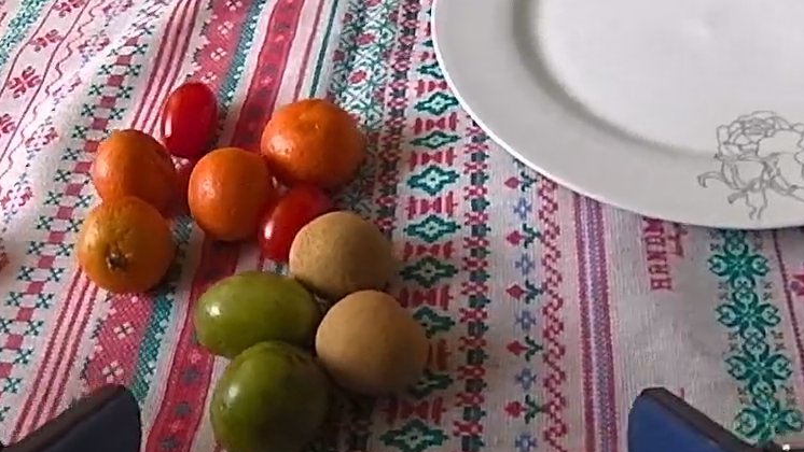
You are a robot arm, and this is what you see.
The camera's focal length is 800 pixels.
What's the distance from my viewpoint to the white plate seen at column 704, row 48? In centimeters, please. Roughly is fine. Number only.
27
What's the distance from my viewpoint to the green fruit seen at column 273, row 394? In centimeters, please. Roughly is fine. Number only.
19
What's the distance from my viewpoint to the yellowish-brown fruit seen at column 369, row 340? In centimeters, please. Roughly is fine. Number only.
20
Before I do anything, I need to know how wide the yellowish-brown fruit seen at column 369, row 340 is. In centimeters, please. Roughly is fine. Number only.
3
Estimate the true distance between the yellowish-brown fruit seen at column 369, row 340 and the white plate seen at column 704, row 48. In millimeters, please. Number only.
167
